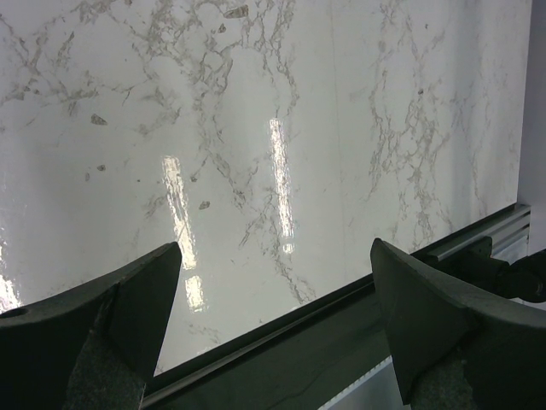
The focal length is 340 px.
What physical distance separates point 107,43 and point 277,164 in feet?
0.562

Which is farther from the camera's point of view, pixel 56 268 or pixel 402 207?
pixel 402 207

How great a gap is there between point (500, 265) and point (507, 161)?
0.236 metres

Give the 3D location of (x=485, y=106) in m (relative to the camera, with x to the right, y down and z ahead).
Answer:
(0.350, -0.169, 0.559)

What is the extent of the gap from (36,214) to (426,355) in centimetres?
24.5

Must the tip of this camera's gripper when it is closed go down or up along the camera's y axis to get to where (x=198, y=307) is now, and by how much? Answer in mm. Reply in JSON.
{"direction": "down", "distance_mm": 74}

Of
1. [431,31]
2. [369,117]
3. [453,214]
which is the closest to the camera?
[369,117]

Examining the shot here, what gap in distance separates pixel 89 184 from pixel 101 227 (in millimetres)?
33

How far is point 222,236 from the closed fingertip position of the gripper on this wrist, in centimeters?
16.6

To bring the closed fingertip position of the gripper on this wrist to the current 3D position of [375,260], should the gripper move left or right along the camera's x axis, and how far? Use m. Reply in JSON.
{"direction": "right", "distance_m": 0.044}

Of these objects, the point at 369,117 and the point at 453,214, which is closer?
the point at 369,117

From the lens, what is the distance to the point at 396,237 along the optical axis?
1.525 feet

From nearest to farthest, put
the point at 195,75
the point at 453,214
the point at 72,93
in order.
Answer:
the point at 72,93
the point at 195,75
the point at 453,214

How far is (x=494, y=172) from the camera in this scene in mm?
616

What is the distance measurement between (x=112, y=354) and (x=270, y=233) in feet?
0.829

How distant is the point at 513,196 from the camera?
0.683 m

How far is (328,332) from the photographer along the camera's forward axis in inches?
16.07

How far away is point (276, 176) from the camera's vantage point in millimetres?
333

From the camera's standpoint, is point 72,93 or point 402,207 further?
point 402,207

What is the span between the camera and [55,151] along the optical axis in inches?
8.84

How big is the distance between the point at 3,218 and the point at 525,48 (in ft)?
2.667

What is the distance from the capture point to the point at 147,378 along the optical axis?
0.112 meters

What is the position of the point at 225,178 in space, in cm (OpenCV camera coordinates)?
(-4.7, -2.6, 30.1)

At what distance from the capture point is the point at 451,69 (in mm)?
486

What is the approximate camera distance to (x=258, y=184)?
12.70 inches

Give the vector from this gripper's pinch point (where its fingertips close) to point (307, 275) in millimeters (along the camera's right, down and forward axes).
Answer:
(35, 59, 227)

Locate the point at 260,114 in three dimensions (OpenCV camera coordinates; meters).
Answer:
(-0.016, -0.086, 0.312)
